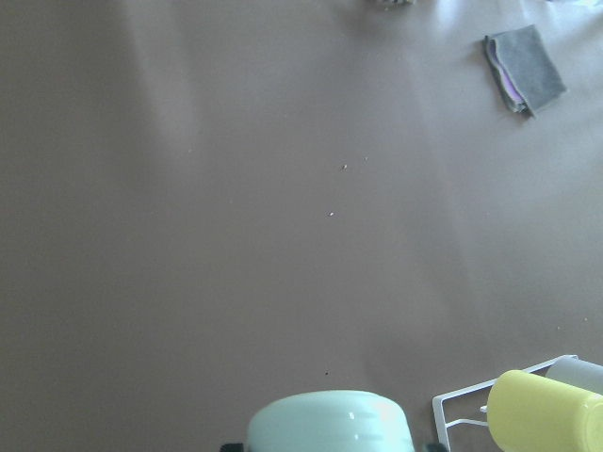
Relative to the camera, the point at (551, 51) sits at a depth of 71 cm.
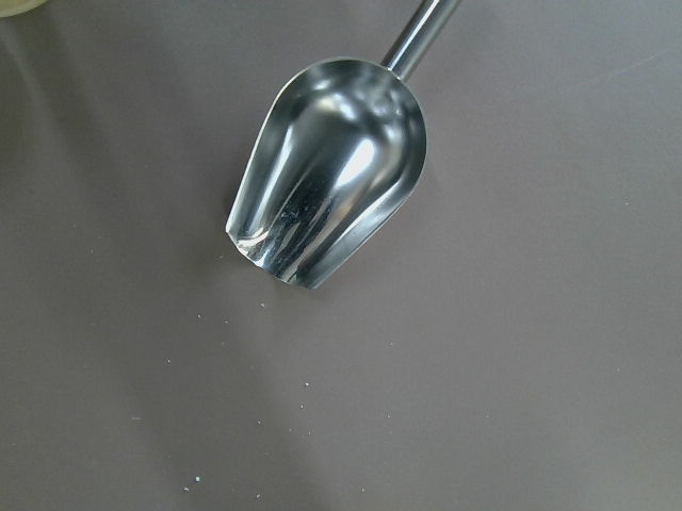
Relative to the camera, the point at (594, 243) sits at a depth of 34 cm.
